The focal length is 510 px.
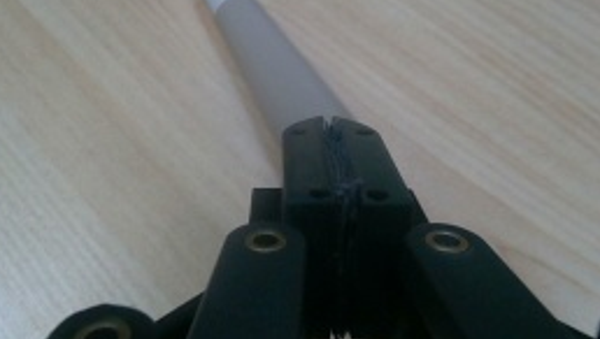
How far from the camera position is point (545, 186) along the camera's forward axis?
5.87 inches

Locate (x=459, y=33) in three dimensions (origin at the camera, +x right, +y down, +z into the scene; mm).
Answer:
(56, -48, 177)

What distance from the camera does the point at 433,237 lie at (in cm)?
7.6

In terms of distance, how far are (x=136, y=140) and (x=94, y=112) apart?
0.018 metres

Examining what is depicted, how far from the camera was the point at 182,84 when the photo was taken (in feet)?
0.530

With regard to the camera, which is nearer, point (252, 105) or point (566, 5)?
point (252, 105)

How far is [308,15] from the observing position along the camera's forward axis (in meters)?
0.179

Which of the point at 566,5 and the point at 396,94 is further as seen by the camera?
the point at 566,5

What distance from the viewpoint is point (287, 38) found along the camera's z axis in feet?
0.548

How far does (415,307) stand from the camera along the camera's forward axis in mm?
73

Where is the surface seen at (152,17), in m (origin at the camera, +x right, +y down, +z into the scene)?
(-0.053, -0.055, 0.175)

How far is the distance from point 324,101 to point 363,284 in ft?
0.217

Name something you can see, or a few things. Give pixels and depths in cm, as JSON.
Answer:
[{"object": "thin grey handle", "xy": [273, 70], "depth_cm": 14.8}]

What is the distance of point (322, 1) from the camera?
0.183m

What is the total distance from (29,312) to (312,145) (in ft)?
0.284

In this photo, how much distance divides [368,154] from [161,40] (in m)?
0.108

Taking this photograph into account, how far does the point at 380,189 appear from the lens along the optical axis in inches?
3.20

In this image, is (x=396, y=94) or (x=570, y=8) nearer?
(x=396, y=94)
